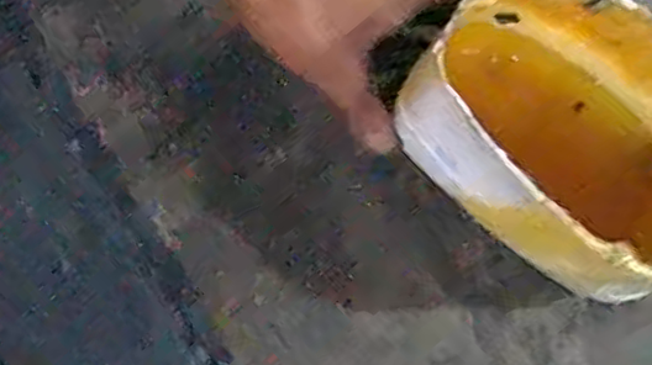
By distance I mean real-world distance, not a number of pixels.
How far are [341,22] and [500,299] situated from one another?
0.654ft

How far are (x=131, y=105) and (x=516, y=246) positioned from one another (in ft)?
0.83

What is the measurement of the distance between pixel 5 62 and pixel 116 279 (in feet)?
0.49

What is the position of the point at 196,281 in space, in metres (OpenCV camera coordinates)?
(-0.082, 0.063, 0.462)

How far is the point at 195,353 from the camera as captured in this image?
44.9cm

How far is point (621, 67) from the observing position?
47.7cm

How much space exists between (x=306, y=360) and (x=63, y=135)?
8.18 inches

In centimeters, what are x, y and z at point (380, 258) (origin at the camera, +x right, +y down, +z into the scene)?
(3.4, 4.9, 48.1)

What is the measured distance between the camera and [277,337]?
0.46m

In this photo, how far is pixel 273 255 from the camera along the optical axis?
1.549 ft

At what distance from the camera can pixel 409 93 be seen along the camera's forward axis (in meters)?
0.45

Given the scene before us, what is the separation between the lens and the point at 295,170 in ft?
1.55

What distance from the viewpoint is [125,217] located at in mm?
454

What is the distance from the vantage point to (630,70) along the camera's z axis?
0.47m

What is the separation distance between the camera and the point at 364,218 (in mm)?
480

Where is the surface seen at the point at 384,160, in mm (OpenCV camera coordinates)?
(35, -13, 476)

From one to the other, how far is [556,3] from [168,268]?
0.920ft

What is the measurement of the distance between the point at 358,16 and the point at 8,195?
23.8 centimetres
